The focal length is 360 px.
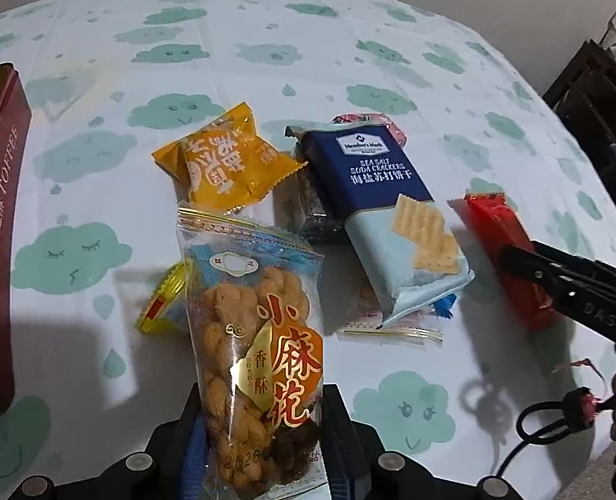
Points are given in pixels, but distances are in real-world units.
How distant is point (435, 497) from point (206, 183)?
6.78 inches

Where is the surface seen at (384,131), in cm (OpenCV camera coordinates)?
(4.7, -7.2, 20.6)

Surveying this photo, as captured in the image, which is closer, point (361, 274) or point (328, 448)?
point (328, 448)

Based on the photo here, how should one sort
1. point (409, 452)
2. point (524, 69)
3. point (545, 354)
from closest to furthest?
point (409, 452) < point (545, 354) < point (524, 69)

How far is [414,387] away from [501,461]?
0.268 ft

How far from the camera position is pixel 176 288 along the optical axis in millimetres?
154

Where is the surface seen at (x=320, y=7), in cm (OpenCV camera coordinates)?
(2.7, -33.6, 40.9)

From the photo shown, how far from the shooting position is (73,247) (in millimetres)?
162

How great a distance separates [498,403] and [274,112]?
9.88 inches

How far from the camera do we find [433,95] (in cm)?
34.4

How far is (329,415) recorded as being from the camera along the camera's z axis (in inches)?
3.64

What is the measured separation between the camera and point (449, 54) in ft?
1.446

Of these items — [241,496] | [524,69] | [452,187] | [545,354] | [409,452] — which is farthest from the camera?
[524,69]

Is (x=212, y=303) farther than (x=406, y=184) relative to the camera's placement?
No

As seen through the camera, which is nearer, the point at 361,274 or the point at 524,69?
the point at 361,274

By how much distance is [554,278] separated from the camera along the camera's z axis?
17.3cm

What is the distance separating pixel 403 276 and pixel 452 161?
0.599ft

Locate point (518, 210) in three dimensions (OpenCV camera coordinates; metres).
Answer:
(0.193, -0.042, 0.286)

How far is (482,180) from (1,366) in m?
0.361

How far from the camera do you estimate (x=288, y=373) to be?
3.75 inches

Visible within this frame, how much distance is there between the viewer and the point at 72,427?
11.9 cm

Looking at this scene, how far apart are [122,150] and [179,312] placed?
12.5 centimetres

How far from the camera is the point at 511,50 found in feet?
4.585
